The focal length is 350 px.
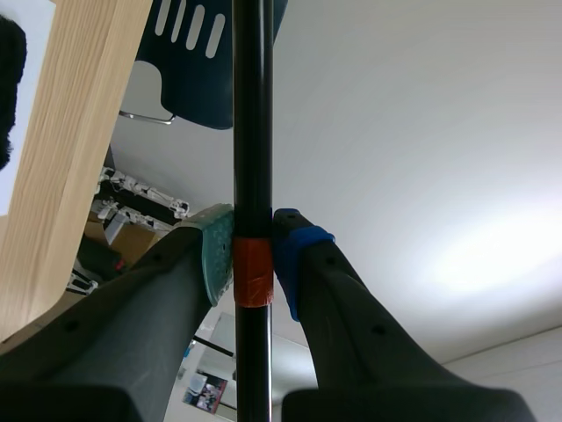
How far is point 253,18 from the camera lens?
10.5 centimetres

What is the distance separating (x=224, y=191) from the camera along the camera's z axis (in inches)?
68.19

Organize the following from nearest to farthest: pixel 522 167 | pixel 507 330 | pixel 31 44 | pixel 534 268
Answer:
pixel 31 44 < pixel 522 167 < pixel 534 268 < pixel 507 330

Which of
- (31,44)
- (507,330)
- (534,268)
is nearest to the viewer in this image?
(31,44)

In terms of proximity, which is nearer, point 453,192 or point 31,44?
point 31,44

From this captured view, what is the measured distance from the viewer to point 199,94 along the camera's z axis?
88.9 centimetres

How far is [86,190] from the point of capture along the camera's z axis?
48.5cm

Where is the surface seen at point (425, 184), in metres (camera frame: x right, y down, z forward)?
(0.546, -0.098, 1.346)

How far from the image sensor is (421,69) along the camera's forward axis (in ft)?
3.425

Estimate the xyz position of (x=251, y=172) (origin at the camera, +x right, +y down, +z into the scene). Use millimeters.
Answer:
(-11, -12, 112)

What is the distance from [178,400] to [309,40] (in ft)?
7.116

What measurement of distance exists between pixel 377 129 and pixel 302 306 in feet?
4.020

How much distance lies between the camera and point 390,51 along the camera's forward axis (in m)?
1.032

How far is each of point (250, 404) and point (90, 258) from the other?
7.356 ft

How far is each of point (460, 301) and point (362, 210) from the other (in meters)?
0.800

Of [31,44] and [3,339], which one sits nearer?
[31,44]

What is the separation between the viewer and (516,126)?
3.560 ft

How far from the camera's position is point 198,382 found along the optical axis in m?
2.197

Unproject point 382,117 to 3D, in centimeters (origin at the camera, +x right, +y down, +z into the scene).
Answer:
(33.5, -32.0, 119.7)

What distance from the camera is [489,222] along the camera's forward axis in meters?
1.391

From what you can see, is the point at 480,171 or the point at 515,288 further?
the point at 515,288

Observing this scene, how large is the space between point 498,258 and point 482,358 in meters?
0.885

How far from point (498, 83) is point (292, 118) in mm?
676
